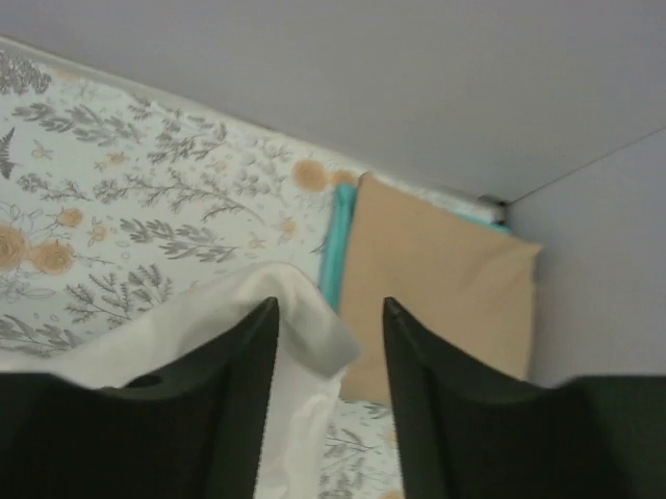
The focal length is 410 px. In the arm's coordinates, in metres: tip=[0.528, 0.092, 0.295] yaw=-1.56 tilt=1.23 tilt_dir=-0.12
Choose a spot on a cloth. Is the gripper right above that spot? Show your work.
Cloth: pixel (461, 274)
Where the gripper would land: (236, 360)
Offset right in the image ≈ 0.217 m
Offset up in the image ≈ 0.090 m
Image right, in the arm's axes = (cos(yaw), sin(yaw)) = (cos(-1.56), sin(-1.56)) = (0.011, -1.000)
Image up, in the arm's axes = (-sin(yaw), cos(yaw)) = (1.000, 0.011)
Move = offset right × image right + offset up × image up = 0.217 × (0.011, -1.000) + 0.090 × (1.000, 0.011) = (0.092, -0.216) m
Goal = tip + move = (0.528, 0.092) + (0.092, -0.216) = (0.620, -0.124) m
Length of the move = √(0.092² + (-0.216)²) = 0.235 m
Lined up (within 0.02 m)? 0.235 ≥ 0.02, so no
